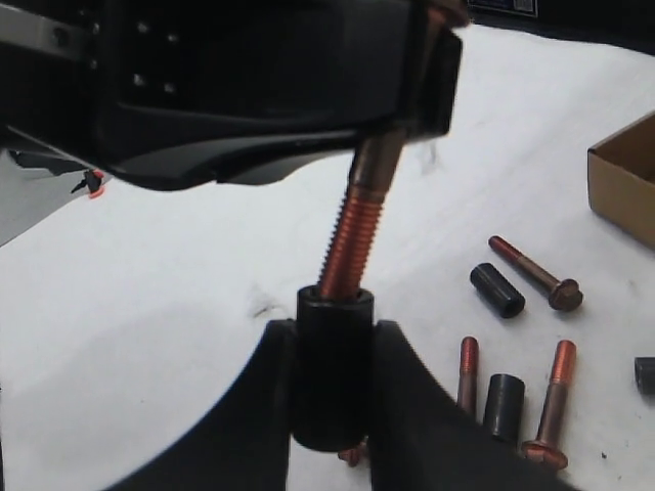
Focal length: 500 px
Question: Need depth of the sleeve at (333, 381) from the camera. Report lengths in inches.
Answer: 4

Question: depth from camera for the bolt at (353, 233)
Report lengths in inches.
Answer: 4

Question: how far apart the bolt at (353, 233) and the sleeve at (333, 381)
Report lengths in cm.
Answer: 3

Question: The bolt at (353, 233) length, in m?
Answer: 0.04

